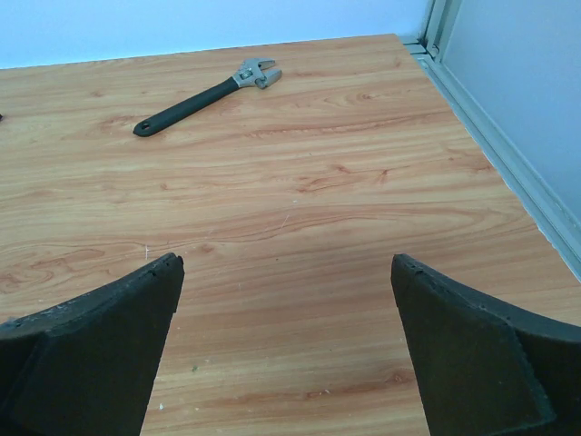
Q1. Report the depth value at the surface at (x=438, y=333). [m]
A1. Roughly 0.104 m from the viewpoint.

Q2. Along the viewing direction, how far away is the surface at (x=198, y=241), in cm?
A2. Looks like 27.8 cm.

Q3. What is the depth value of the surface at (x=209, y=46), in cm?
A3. Its depth is about 49.9 cm.

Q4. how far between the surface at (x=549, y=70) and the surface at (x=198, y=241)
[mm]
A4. It comes to 369 mm.

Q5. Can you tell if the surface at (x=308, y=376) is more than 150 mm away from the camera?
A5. yep

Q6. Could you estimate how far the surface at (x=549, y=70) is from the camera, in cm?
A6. Depth: 34.0 cm.

